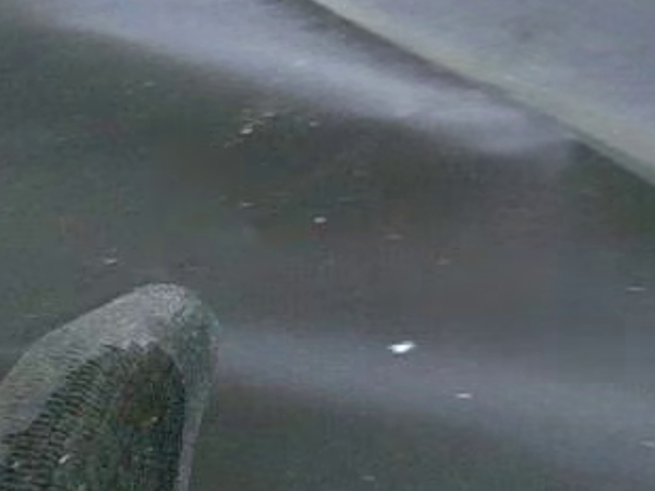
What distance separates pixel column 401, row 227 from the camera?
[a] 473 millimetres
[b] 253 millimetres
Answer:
[b] 253 millimetres
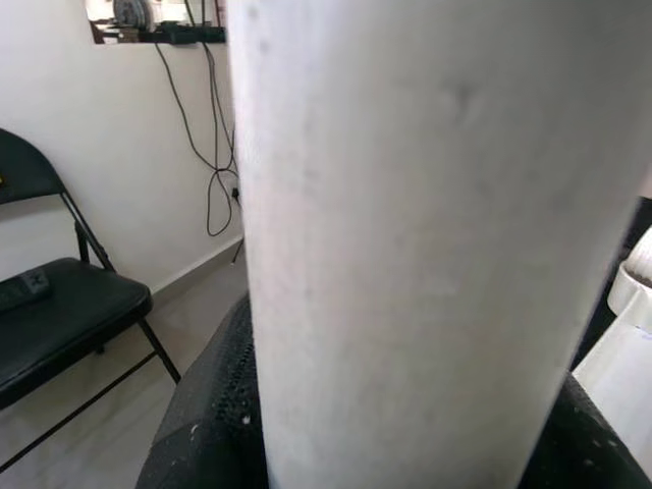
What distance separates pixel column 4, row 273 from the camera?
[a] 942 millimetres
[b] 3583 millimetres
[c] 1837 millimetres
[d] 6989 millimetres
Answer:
[a] 942 millimetres
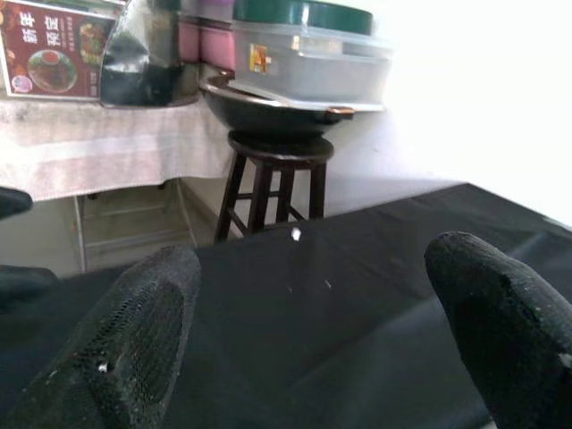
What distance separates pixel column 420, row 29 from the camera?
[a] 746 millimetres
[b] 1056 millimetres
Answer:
[a] 746 millimetres
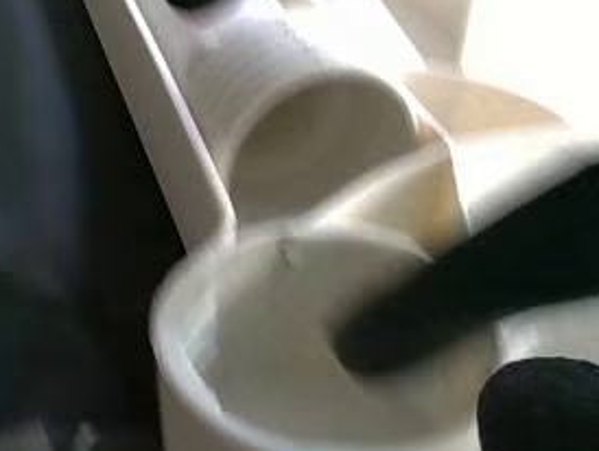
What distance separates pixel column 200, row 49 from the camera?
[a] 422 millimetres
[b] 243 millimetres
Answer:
[b] 243 millimetres
